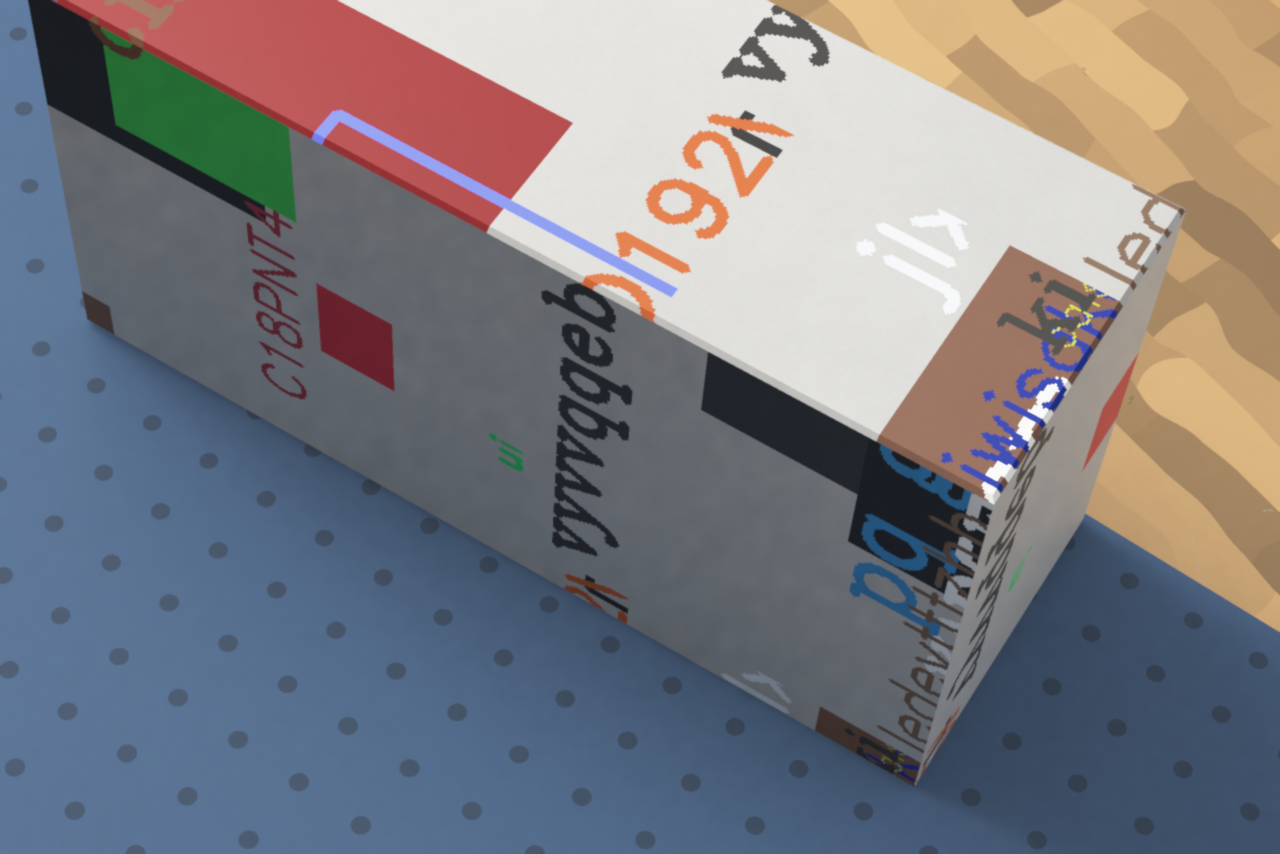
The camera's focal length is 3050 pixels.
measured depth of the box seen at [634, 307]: 44 cm
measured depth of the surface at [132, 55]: 47 cm
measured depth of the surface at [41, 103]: 58 cm
